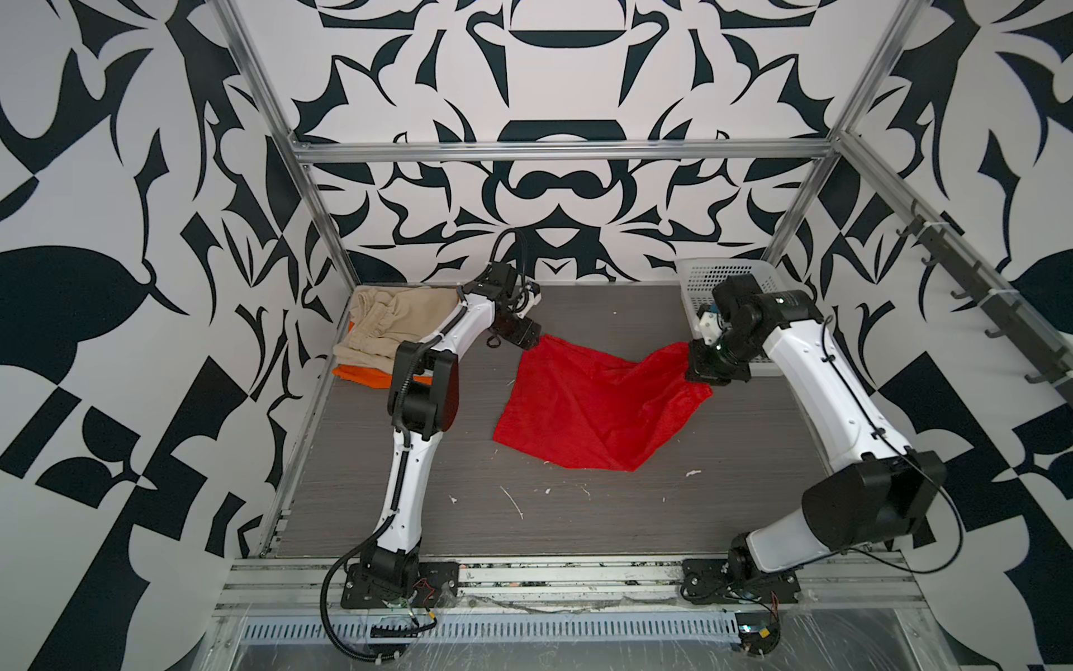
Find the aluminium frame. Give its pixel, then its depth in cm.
(983, 278), 61.8 cm
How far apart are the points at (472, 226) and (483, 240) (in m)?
0.05
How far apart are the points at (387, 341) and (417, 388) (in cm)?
43.2
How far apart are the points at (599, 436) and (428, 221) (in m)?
0.71
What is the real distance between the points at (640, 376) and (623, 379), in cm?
4.4
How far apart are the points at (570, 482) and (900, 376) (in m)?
0.66
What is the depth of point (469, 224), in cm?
113.5
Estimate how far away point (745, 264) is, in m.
1.18
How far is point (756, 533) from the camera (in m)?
0.65
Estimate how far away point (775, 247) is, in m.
1.18
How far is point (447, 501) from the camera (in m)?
0.85
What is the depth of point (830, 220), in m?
0.98
